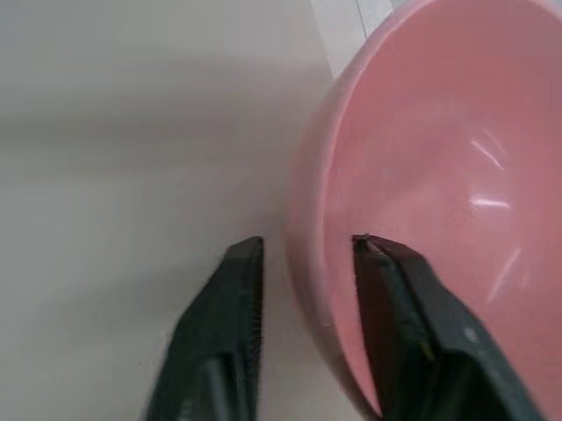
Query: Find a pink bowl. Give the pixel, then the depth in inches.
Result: (422, 194), 6 inches
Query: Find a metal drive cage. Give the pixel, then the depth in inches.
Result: I can't find the metal drive cage in this picture.
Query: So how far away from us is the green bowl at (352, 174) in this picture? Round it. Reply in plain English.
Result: No green bowl in view, so I can't say.
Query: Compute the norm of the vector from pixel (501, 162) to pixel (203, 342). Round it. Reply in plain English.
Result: approx 6 inches
